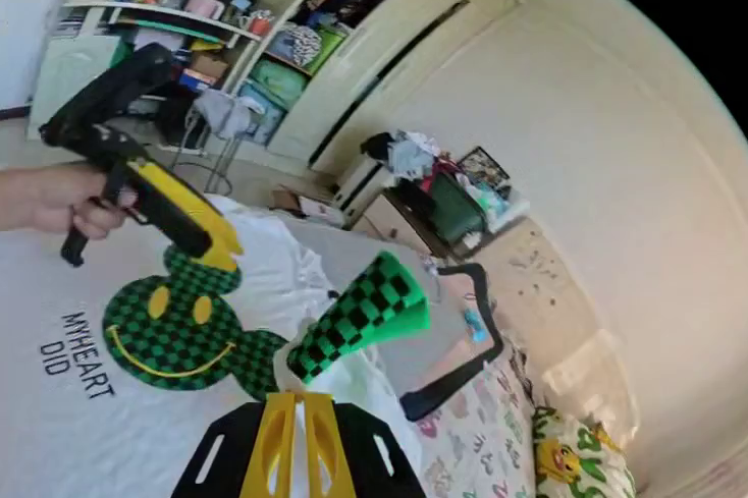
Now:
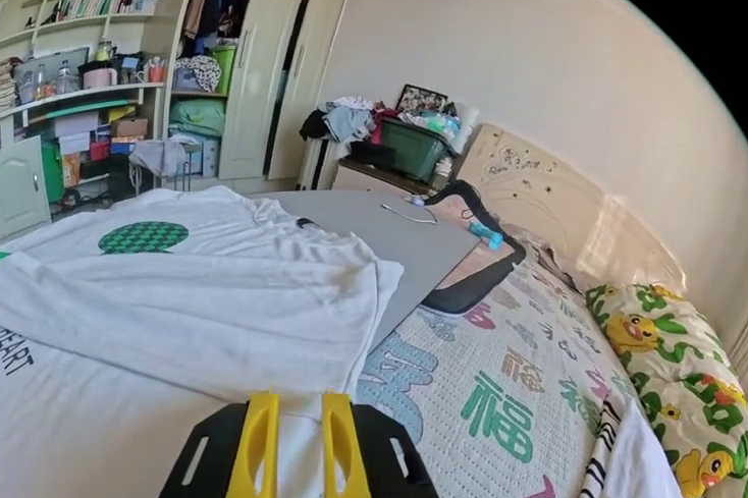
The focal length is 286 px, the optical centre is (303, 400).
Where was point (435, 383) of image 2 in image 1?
hidden
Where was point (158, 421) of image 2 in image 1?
hidden
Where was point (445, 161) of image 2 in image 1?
[476, 235]
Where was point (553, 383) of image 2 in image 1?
[458, 493]
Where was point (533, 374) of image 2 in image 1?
[445, 483]
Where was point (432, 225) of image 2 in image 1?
[434, 307]
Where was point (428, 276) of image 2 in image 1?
[407, 378]
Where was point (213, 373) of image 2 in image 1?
hidden
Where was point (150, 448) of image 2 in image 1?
out of view
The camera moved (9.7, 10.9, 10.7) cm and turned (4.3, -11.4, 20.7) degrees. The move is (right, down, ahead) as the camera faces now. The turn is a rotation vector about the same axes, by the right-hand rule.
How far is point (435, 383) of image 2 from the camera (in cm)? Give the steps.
In image 1: hidden, so can't triangulate
Depth ≈ 26.7 cm
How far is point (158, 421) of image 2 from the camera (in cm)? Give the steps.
In image 1: hidden, so can't triangulate
Depth ≈ 17.5 cm
